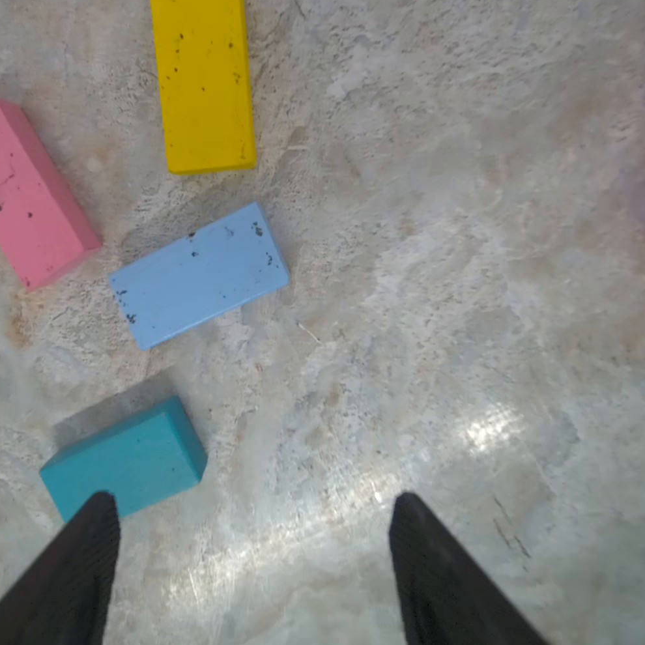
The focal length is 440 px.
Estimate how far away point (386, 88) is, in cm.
15.6
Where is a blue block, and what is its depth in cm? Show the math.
Location: (199, 277)
Opposite edges: (122, 312), (275, 241)
Size in pixels = √((275 − 122)² + (312 − 241)²) = 169 px
True size ≈ 6.1 cm
Depth = focal length × true size ÷ size in pixels = 440 × 6.1 ÷ 169 = 15.9 cm
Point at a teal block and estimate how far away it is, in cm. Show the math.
Location: (134, 458)
Opposite edges: (55, 504), (197, 434)
Size in pixels = √((197 − 55)² + (504 − 434)²) = 158 px
True size ≈ 6.2 cm
Depth = focal length × true size ÷ size in pixels = 440 × 6.2 ÷ 158 = 17.3 cm
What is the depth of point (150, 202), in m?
0.170
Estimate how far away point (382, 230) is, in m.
0.162
